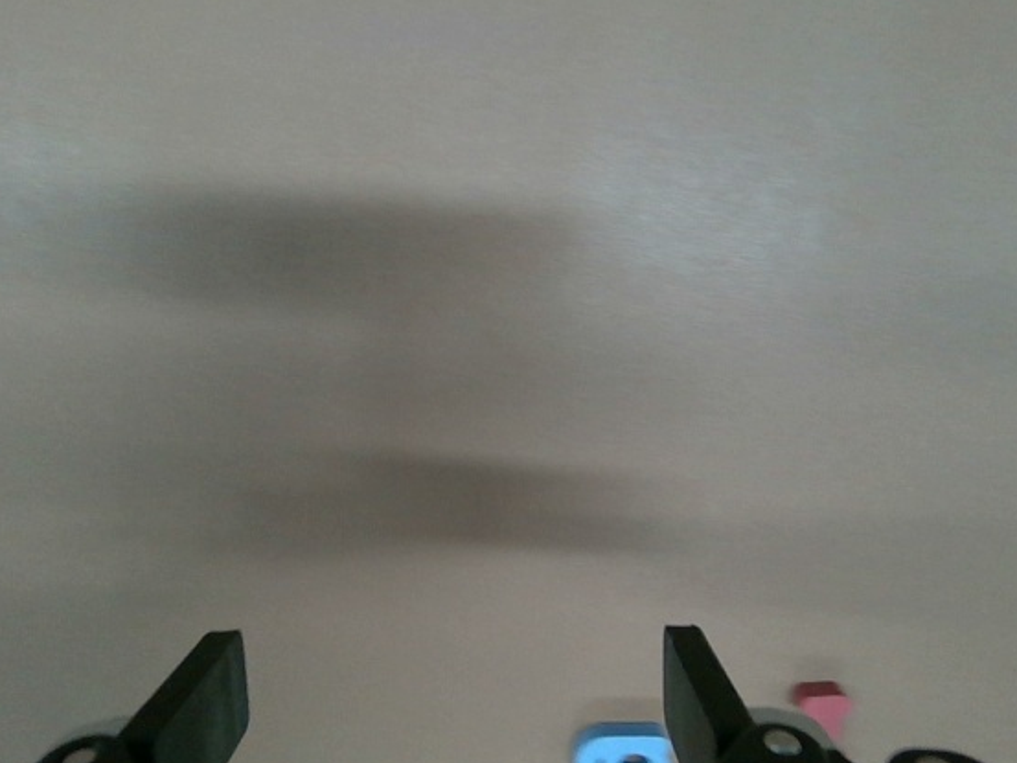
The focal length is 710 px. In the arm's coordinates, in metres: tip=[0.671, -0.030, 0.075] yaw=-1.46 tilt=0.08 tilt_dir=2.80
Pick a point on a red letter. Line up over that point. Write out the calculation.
Red letter: pixel (819, 708)
Where the gripper would land: (475, 516)
Gap right in the picture ≈ 0.119 m
Gap up in the picture ≈ -0.070 m
Picture right, in the arm's axes = (cos(yaw), sin(yaw)) = (cos(-1.46), sin(-1.46)) = (0.111, -0.994)
Picture up, in the arm's axes = (-sin(yaw), cos(yaw)) = (0.994, 0.111)
Move = gap right * picture right + gap up * picture up = 0.119 * (0.111, -0.994) + (-0.070) * (0.994, 0.111) = (-0.056, -0.126) m
Target = tip + move = (0.671, -0.030) + (-0.056, -0.126) = (0.615, -0.156) m
Length of the move = sqrt((-0.056)^2 + (-0.126)^2) = 0.138 m
Lined up before the move (within 0.02 m)? 0.138 >= 0.02, so no
